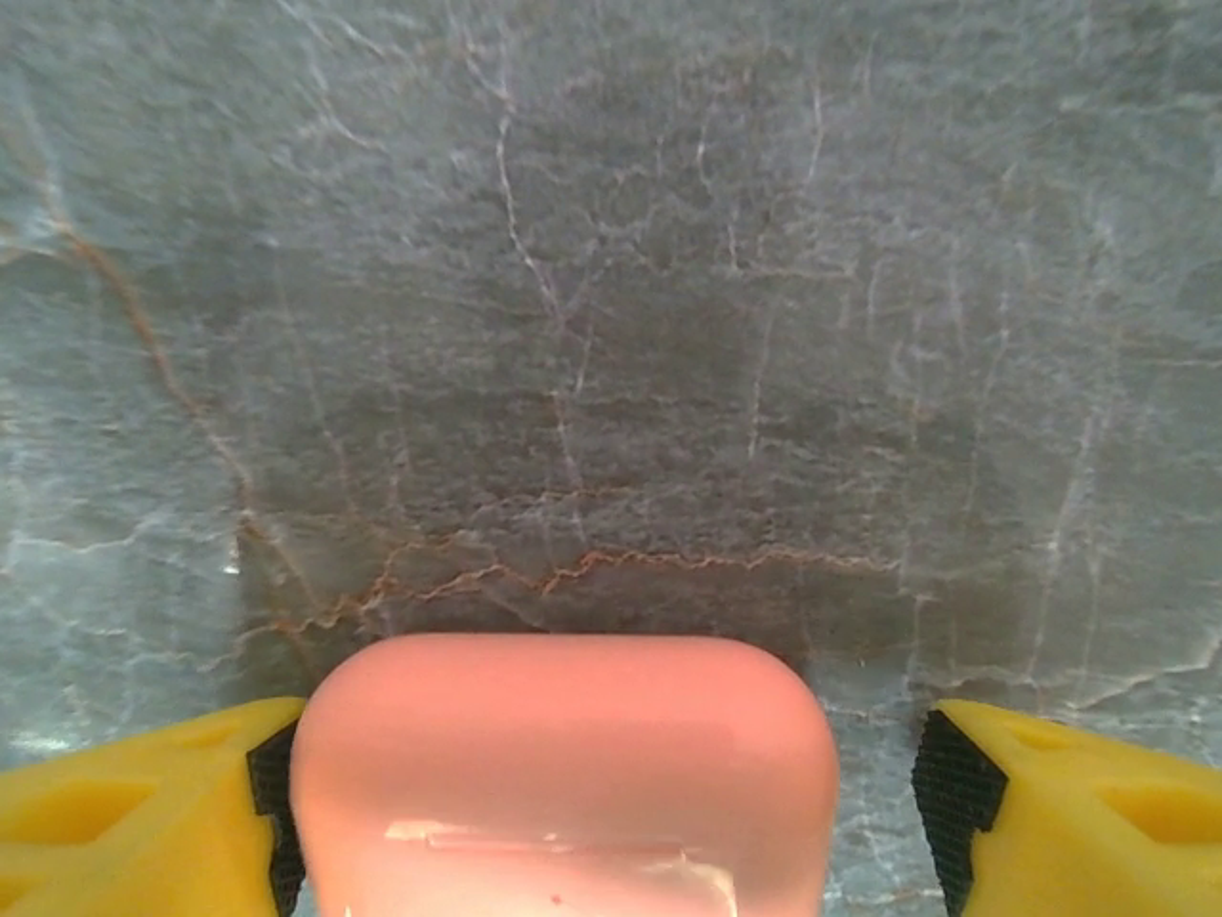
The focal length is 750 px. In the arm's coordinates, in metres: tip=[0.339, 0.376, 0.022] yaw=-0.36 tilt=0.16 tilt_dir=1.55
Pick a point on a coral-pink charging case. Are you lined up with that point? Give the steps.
Coral-pink charging case: at (489, 774)
Going straight down, the gripper lands at: (621, 733)
Offset right in the picture ≈ -0.012 m
Offset up in the picture ≈ 0.009 m (measured parallel to the ground, though from here the point appears below the landing spot)
Picture right, in the arm's axes = (cos(yaw), sin(yaw)) = (cos(-0.36), sin(-0.36)) = (0.936, -0.352)
Picture up, in the arm's axes = (-sin(yaw), cos(yaw)) = (0.352, 0.936)
Move = offset right × picture right + offset up × picture up = -0.012 × (0.936, -0.352) + 0.009 × (0.352, 0.936) = (-0.008, 0.013) m
Target = tip + move = (0.339, 0.376) + (-0.008, 0.013) = (0.331, 0.389) m
Length of the move = √((-0.008)² + 0.013²) = 0.015 m
Lined up (within 0.02 m)? 0.015 < 0.02, so yes
